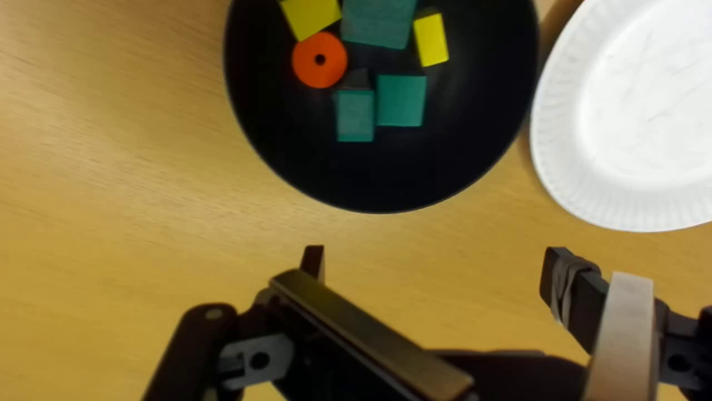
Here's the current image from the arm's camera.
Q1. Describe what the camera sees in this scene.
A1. A round black dish holding yellow and green blocks and an orange disc with a hole in its centre sits on a light wooden surface. A white plate with a ridged rim is to its right, partly out of frame. Dark gripper fingers reach in from the bottom of the view.

Q2. If I'm looking through this camera, how far away is the surface at (483, 234)?
A2. I'd say 363 millimetres.

Q3. Let me check the distance from the bowl near (389, 178) to the orange disc near (334, 70).
A3. Around 83 millimetres.

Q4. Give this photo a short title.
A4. Gripper above a dish of colourful blocks

